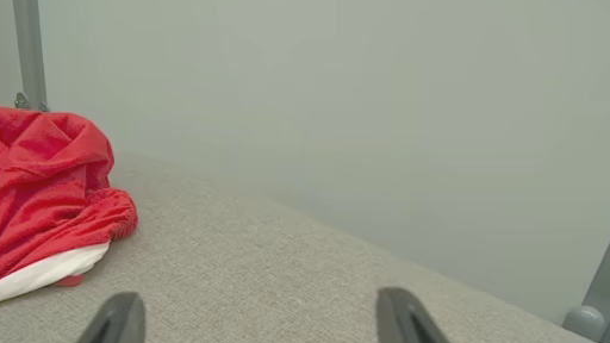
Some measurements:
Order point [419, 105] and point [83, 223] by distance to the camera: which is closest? point [83, 223]
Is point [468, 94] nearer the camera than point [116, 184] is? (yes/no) no
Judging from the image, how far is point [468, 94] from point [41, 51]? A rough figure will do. roughly 77 cm
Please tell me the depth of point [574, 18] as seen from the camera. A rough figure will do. roughly 61 cm
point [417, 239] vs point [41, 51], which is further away point [41, 51]
